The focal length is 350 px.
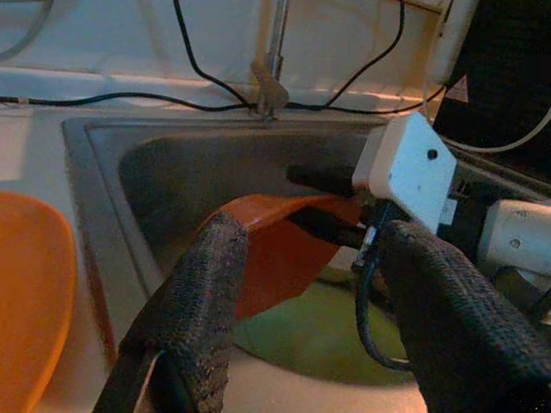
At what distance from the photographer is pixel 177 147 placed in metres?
0.418

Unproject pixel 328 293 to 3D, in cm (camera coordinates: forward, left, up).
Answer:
(45.2, -6.6, -10.7)

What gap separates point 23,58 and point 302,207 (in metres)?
0.379

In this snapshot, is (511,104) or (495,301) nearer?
(495,301)

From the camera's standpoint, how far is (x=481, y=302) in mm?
64

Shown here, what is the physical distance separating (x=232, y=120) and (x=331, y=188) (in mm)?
298

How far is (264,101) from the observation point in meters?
0.497

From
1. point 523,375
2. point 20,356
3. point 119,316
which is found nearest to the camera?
point 523,375

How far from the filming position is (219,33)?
484 mm

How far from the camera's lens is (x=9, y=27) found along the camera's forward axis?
0.364 metres

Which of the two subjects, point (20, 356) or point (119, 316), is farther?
point (119, 316)

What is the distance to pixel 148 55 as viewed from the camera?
17.76 inches

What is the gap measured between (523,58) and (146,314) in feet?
2.088

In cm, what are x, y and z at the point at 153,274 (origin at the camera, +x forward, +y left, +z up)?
(19.3, 6.9, -3.5)

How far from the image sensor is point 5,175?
0.268m

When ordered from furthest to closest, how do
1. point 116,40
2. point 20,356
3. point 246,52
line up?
point 246,52 > point 116,40 > point 20,356

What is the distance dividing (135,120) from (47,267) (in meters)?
0.280

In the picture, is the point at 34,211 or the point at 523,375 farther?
the point at 34,211

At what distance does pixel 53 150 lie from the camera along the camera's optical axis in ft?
1.049

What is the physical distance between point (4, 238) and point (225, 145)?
0.998ft

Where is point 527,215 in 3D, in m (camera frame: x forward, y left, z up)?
(0.190, -0.138, -0.002)

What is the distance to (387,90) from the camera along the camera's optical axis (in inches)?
28.07

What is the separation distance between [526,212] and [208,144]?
0.353m
